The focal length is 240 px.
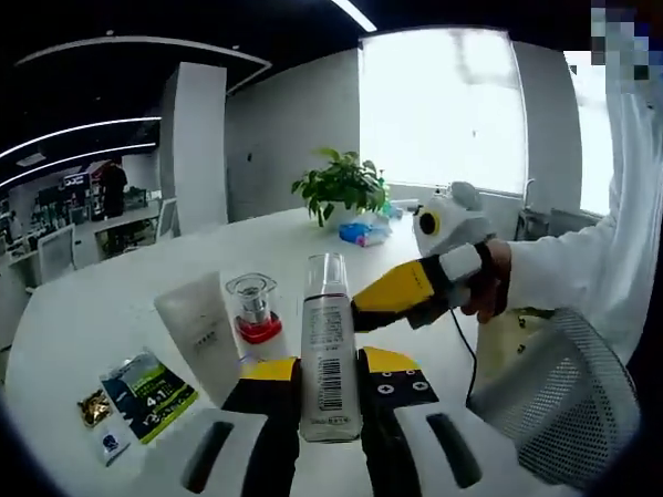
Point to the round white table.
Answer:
[102, 312]

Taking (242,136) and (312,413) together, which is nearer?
(312,413)

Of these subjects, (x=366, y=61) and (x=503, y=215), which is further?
(x=366, y=61)

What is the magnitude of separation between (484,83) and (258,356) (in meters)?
2.638

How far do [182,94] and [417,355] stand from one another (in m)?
3.203

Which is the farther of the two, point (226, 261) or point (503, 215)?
point (503, 215)

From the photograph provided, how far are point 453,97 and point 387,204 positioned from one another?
5.342 feet

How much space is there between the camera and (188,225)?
8.083 feet

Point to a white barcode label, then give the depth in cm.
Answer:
[328,356], 10.2 cm

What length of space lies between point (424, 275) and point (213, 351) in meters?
0.164

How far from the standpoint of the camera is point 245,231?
3.321 ft

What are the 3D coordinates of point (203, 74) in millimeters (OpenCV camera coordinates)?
(-1634, -2210, 2028)

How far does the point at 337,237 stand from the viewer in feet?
3.012

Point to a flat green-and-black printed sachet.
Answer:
(144, 383)

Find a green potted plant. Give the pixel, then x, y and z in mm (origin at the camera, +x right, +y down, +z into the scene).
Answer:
(344, 186), at (53, -246, 908)

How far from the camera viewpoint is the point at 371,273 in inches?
23.60

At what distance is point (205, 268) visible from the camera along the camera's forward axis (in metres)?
0.620

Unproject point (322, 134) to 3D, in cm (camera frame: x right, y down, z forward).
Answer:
(-10.2, -134.5, 253.8)

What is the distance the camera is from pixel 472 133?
1745 mm

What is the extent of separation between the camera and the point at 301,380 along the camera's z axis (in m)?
0.095

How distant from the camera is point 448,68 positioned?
5.292ft
